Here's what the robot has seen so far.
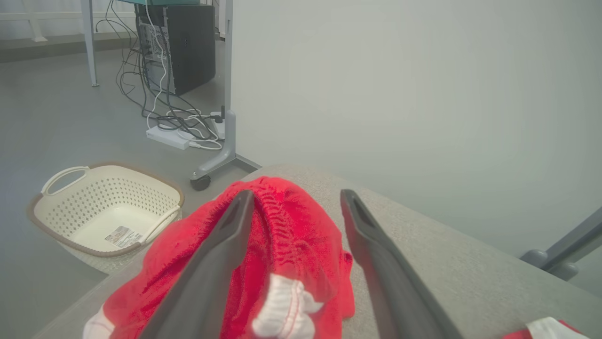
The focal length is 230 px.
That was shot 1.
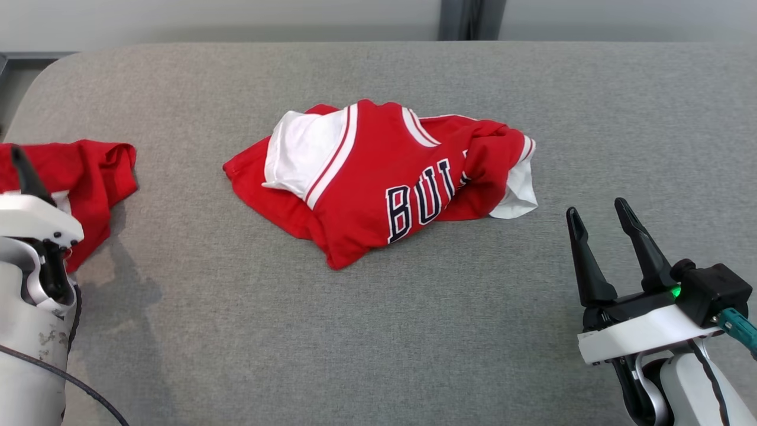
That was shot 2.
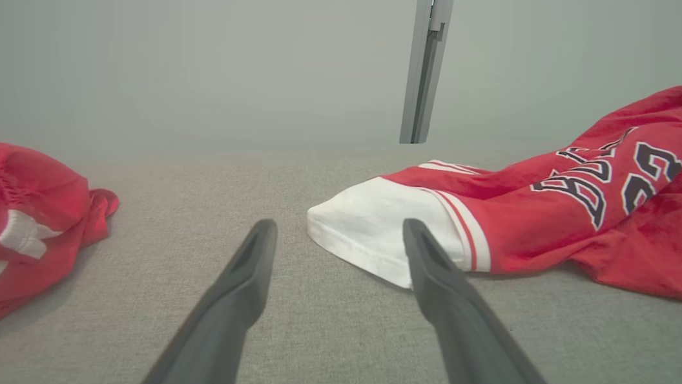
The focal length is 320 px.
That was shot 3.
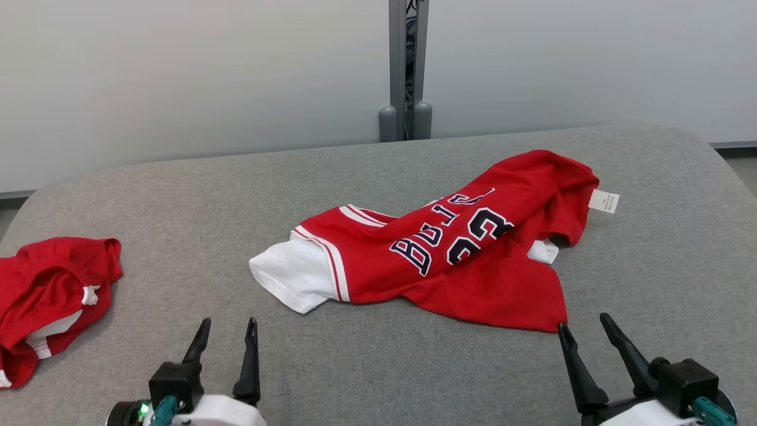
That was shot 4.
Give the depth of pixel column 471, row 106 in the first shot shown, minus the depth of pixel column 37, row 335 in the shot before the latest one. 27.7 cm
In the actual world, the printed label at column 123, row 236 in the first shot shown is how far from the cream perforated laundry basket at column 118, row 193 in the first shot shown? 13.5 cm
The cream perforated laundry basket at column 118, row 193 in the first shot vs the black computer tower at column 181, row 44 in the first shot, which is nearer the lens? The cream perforated laundry basket
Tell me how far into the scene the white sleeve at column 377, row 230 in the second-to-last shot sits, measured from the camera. 23.7 cm
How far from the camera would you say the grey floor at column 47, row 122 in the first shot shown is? 92.8 cm
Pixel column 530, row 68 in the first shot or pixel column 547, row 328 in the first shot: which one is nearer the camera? Pixel column 547, row 328 in the first shot
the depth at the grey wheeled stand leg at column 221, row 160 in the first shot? 84.2 cm
